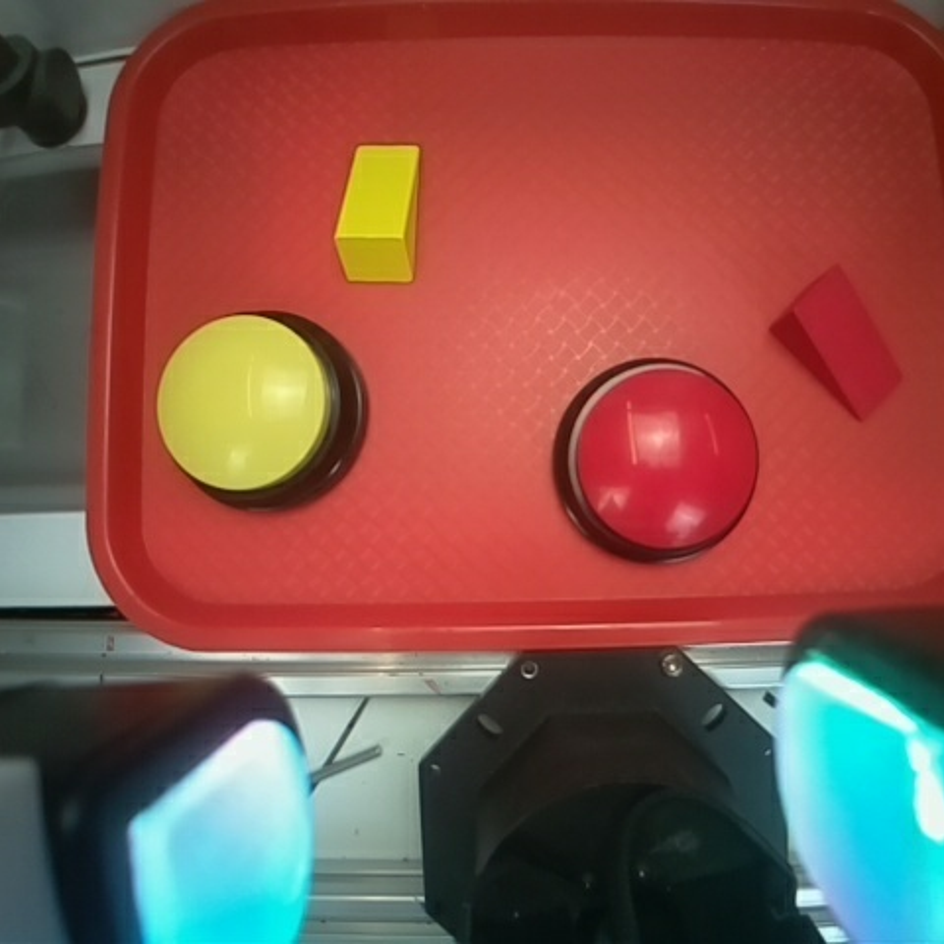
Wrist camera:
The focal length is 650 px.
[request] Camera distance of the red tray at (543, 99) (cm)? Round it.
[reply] Maybe 30 cm.
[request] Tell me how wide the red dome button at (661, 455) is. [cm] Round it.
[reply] That'd be about 8 cm.
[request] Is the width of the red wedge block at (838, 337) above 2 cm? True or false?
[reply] true
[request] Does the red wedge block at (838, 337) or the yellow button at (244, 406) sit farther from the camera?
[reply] Probably the red wedge block.
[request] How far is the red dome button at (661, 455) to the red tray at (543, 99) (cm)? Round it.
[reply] Straight line: 18 cm.
